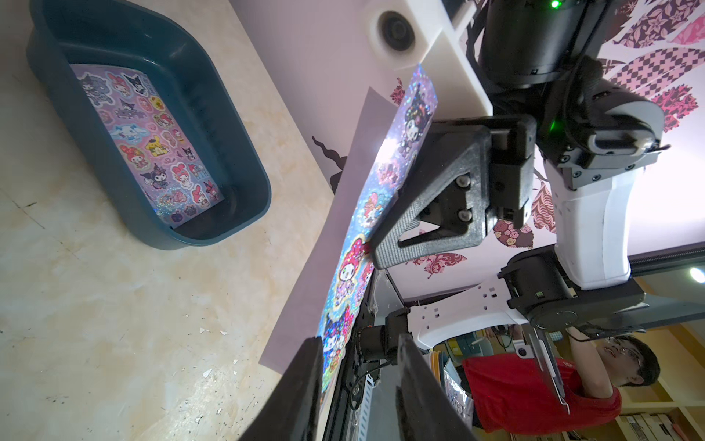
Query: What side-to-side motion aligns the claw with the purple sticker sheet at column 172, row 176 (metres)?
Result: 0.216 m to the left
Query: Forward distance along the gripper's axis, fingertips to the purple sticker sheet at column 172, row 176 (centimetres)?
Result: 21.5 cm
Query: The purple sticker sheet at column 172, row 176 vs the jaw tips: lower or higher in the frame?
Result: higher
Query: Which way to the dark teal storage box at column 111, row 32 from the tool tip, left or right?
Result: left
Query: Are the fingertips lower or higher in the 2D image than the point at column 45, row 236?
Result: lower
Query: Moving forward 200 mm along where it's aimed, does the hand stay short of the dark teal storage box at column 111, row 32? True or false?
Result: true
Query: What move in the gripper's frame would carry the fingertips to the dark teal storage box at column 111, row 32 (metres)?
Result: 0.263 m to the left / 0.129 m up / 0.255 m forward
